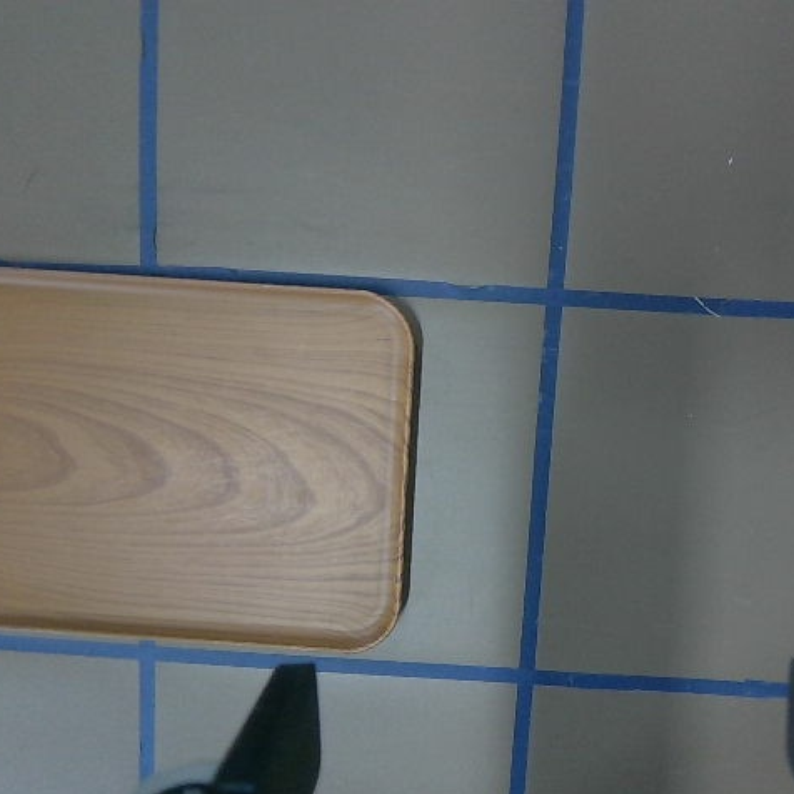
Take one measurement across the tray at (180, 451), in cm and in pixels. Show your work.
Physical size: about 22.7 cm
Edge pixels: (163, 637), (186, 281)
Size in pixels = sqrt((186 - 163)^2 + (637 - 281)^2) = 357 px
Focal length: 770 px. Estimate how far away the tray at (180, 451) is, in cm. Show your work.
Distance = focal length * physical size / size in pixels = 770 * 22.7 / 357 = 49.0 cm
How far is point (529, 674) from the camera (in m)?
0.499
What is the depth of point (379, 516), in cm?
48.4
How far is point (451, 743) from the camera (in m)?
0.506
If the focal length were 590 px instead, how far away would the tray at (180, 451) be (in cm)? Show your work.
Distance = focal length * physical size / size in pixels = 590 * 22.7 / 357 = 37.5 cm
